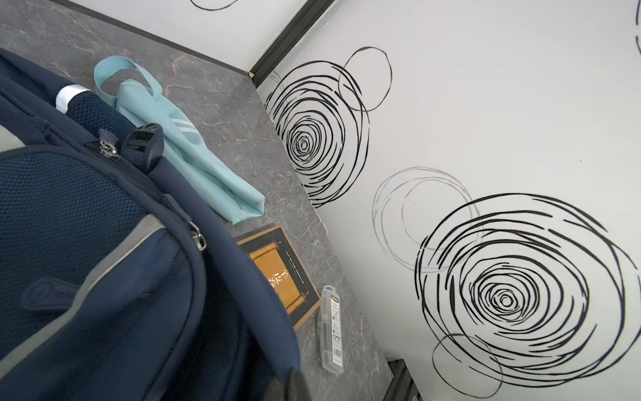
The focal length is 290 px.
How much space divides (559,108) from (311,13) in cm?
49.6

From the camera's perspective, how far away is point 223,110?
1.805 feet

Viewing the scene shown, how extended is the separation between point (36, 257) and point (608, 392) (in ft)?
2.45

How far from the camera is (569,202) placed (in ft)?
1.66

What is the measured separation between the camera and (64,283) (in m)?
0.11

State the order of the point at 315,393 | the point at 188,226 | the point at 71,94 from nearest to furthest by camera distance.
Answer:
the point at 188,226 < the point at 71,94 < the point at 315,393

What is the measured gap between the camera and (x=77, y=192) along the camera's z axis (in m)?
0.13

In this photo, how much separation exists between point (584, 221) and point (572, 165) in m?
0.08

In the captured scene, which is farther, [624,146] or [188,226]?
[624,146]

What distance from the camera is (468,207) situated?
56.9 centimetres

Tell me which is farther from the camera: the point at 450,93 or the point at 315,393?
the point at 450,93

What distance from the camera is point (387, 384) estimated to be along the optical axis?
558mm

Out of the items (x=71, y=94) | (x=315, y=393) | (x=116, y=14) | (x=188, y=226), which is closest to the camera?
(x=188, y=226)

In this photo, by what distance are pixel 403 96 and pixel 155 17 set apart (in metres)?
0.48

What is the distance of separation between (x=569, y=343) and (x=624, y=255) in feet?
0.51

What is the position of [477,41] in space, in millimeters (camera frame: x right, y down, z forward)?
(267, -255, 552)

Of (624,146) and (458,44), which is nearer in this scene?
(624,146)

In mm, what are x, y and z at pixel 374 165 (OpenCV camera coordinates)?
(112, -68, 646)

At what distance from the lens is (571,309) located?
1.679 ft

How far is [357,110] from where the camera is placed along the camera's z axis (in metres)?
0.66

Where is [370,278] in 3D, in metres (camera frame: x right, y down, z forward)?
(0.111, 0.169, 0.663)

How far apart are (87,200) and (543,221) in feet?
2.04

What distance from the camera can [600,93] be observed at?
19.14 inches
